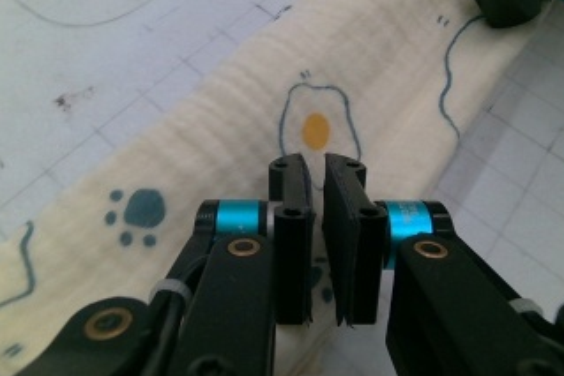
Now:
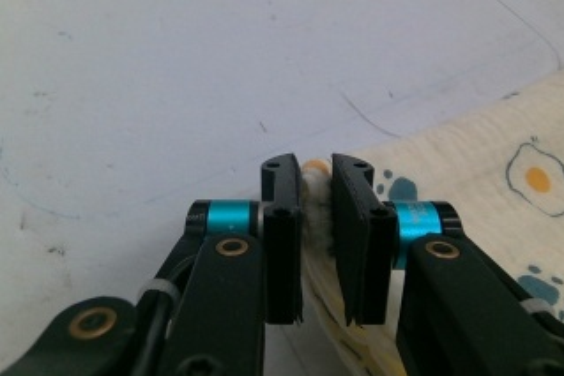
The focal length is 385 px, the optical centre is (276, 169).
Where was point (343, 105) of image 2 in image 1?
[16, 10]
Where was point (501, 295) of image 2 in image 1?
on the gripper
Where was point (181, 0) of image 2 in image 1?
out of view
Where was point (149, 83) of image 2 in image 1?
out of view
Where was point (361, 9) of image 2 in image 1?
out of view
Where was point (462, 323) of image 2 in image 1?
on the gripper
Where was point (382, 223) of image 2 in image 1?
on the gripper
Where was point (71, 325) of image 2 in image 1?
on the gripper
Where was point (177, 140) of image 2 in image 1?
out of view
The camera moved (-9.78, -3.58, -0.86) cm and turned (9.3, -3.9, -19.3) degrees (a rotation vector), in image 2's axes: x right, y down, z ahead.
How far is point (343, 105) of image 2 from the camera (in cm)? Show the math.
Same point in image 1: (16, 10)
Lens distortion: small
With the camera's turn undone = (16, 10) rotated by (-9.3, 3.9, 19.3) degrees = (117, 19)
Parallax in x = 117 − 343 = -226 px
Pixels from centre = 117 − 276 = -159 px
Depth = (focal length × move right − pixels from centre × move ahead) ÷ parallax = (385 × (-9.78) − (-159) × (-0.86)) ÷ (-226) = (-3765.3 − 136.74) ÷ (-226) = -3902.04 ÷ (-226) = 17.3 cm
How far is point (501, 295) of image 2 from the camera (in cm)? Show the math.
Same point in image 1: it moves with the camera, so can't triangulate
Estimated depth ≈ 5.6 cm
